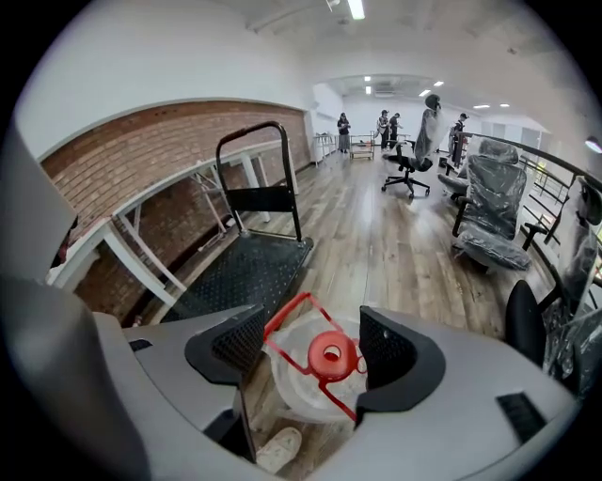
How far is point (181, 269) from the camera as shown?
1080 millimetres

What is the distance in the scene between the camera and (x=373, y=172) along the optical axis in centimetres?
244.9

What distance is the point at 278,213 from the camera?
1.59m

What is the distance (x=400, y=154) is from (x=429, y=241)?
3.527 ft

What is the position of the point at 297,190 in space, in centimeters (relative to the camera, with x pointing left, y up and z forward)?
(16.1, 71.3, 195.5)

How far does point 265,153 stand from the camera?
202.3 cm

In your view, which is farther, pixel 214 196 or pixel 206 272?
pixel 214 196

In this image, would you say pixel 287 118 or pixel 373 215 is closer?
pixel 373 215

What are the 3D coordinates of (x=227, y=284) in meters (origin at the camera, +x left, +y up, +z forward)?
(0.435, -0.234, 0.676)

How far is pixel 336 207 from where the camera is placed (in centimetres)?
152.0

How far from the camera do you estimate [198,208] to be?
4.025ft

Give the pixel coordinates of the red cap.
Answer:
(329,353)

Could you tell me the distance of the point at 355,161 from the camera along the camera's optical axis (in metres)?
3.43

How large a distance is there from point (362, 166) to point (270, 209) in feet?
9.78

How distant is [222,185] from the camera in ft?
2.54

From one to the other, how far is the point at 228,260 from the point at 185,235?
0.79 m

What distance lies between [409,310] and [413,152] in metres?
1.63

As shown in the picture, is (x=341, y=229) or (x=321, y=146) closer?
(x=341, y=229)
